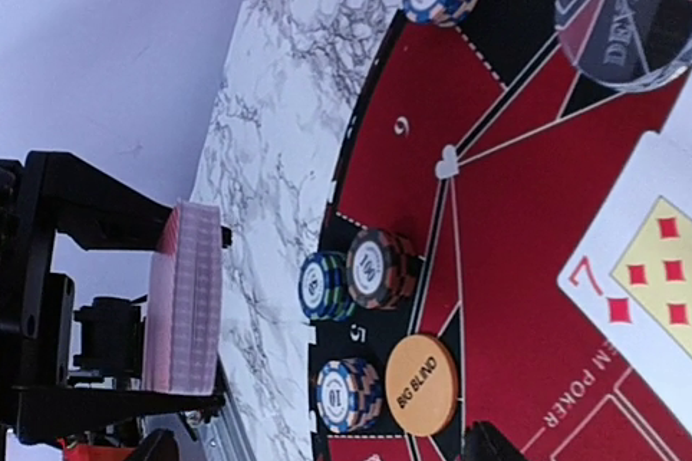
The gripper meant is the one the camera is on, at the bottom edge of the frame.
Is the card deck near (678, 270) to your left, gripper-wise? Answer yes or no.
No
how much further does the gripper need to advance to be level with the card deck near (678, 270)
3.8 centimetres in the pointing direction.
